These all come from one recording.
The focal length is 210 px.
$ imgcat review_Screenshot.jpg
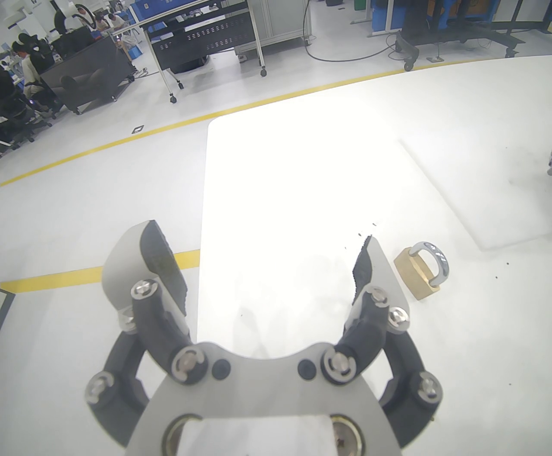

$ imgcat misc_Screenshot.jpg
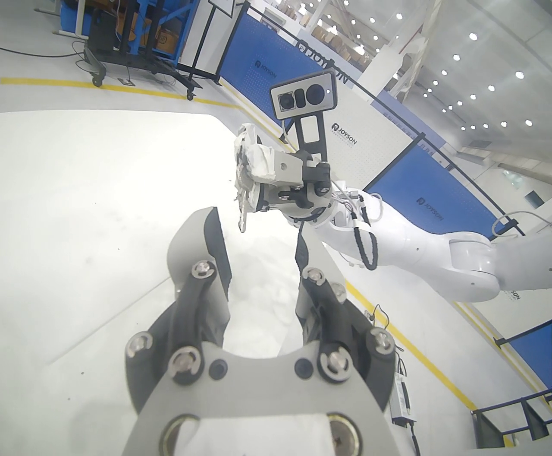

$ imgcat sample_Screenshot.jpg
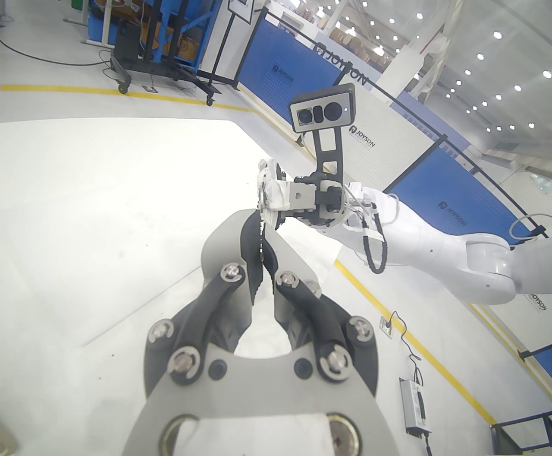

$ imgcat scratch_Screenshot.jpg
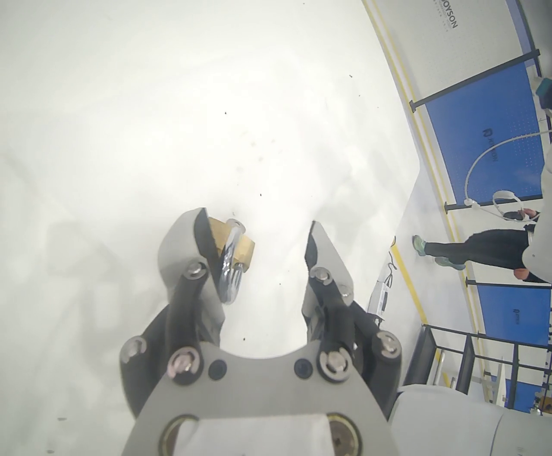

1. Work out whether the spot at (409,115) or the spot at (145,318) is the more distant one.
the spot at (409,115)
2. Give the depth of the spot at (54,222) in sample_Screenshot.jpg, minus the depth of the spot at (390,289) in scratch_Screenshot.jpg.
-144.4 centimeters
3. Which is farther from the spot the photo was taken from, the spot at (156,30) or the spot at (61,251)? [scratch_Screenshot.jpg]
the spot at (156,30)
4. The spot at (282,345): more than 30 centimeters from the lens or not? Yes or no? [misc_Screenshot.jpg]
yes
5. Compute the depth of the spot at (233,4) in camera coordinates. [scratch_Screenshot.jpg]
roughly 21.0 centimeters
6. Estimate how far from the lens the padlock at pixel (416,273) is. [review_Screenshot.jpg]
roughly 18.8 centimeters
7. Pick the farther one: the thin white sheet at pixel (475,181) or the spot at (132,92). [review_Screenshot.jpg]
the spot at (132,92)
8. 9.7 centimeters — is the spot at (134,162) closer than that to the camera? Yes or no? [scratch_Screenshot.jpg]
no
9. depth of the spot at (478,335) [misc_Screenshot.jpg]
roughly 248.1 centimeters
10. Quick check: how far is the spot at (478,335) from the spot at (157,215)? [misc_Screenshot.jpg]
roughly 392.6 centimeters
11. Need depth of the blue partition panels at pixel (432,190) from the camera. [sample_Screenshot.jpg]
roughly 251.0 centimeters
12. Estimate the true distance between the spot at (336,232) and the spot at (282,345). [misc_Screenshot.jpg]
roughly 22.9 centimeters
